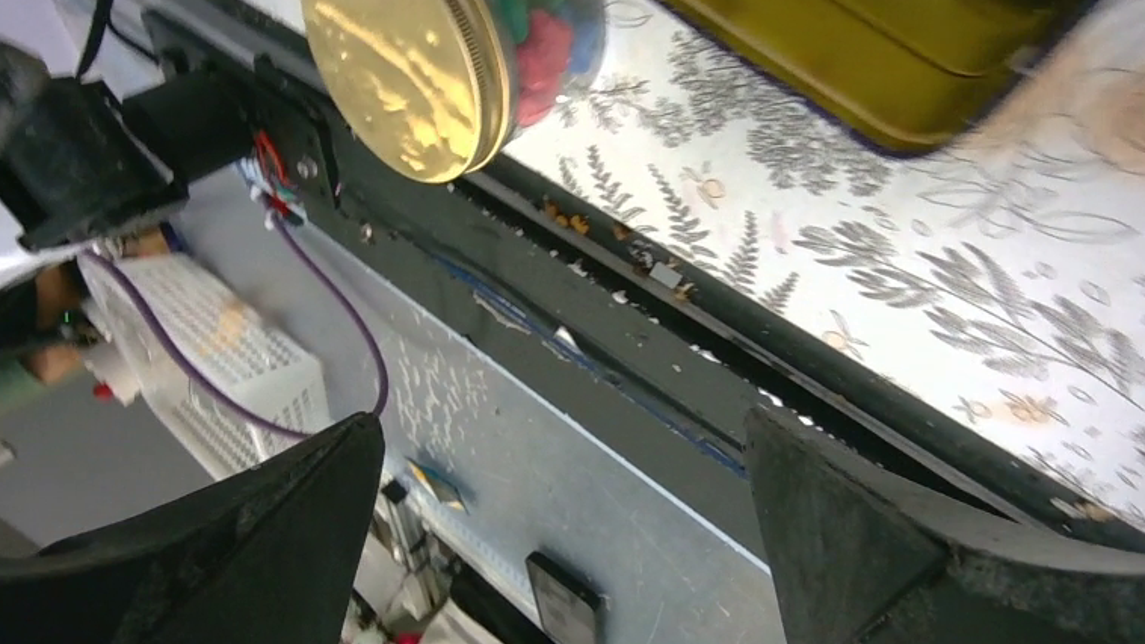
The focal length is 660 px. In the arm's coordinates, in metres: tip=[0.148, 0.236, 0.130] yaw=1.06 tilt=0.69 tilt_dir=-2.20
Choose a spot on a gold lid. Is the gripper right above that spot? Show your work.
Gold lid: pixel (401, 27)
Where the gripper would land: (804, 185)
Offset right in the picture ≈ -0.109 m
Offset up in the picture ≈ 0.045 m
Picture right, in the arm's axes = (cos(yaw), sin(yaw)) = (cos(1.06), sin(1.06)) = (0.489, 0.872)
Picture up, in the arm's axes = (-sin(yaw), cos(yaw)) = (-0.872, 0.489)
Move = offset right · picture right + offset up · picture up = -0.109 · (0.489, 0.872) + 0.045 · (-0.872, 0.489) = (-0.093, -0.073) m
Goal = tip + move = (0.148, 0.236) + (-0.093, -0.073) = (0.055, 0.163) m
Length of the move = √((-0.093)² + (-0.073)²) = 0.118 m
Lined up (within 0.02 m)? 0.118 ≥ 0.02, so no
